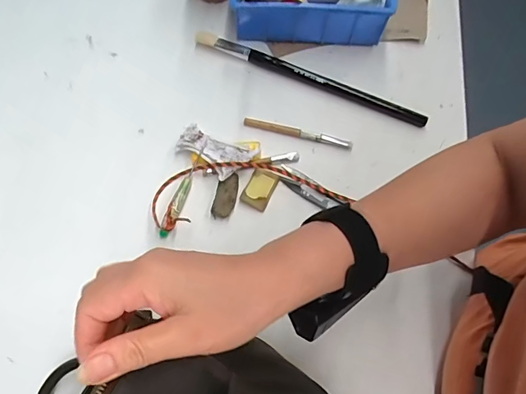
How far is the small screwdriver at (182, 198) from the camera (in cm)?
47.6
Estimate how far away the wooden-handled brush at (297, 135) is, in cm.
51.0
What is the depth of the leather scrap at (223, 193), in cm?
47.7
